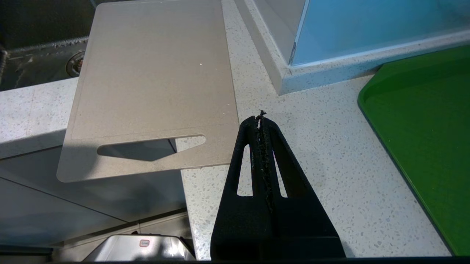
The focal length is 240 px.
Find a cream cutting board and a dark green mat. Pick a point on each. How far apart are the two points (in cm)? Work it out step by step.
Cream cutting board: pixel (154, 73), depth ~ 40.0 cm
Dark green mat: pixel (422, 120), depth ~ 36.5 cm
Offset across the image ~ 44.0 cm
Depth offset = 40.0 - 36.5 = 3.5 cm
Distance = sqrt(offset across the image**2 + depth offset**2) = sqrt(44.0**2 + 3.5**2) = 44.1 cm
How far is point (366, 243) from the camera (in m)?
0.28
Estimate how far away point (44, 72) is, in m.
0.69
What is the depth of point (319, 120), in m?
0.36
